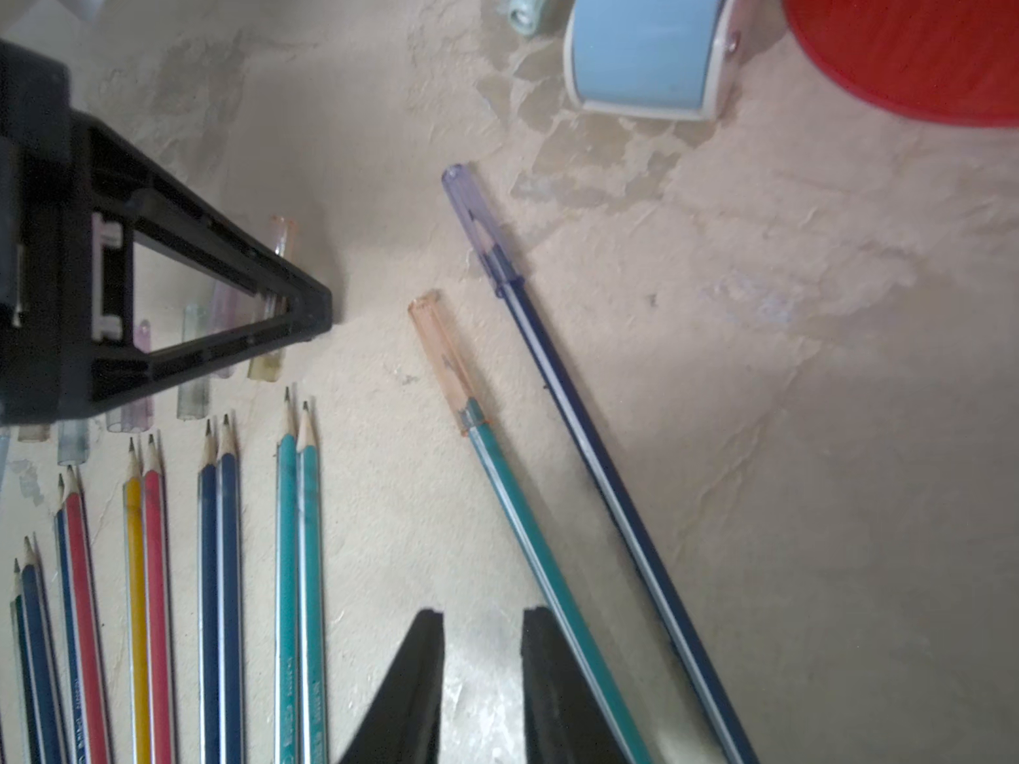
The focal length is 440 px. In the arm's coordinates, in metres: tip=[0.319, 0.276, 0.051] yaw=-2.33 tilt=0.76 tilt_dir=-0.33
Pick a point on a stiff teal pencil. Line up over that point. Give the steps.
Stiff teal pencil: at (309, 519)
Going straight down, the gripper lands at: (534, 602)
Error right in the image ≈ -0.083 m
Error up in the image ≈ 0.021 m
Image right, in the arm's axes = (cos(yaw), sin(yaw)) = (cos(-2.33), sin(-2.33)) = (-0.688, -0.725)
Image up, in the arm's axes = (-sin(yaw), cos(yaw)) = (0.725, -0.688)
Move = error right * image right + error up * image up = -0.083 * (-0.688, -0.725) + 0.021 * (0.725, -0.688) = (0.072, 0.046) m
Goal = tip + move = (0.319, 0.276) + (0.072, 0.046) = (0.391, 0.322) m
Length of the move = sqrt(0.072^2 + 0.046^2) = 0.085 m
Already lined up (within 0.02 m)? 0.085 >= 0.02, so no
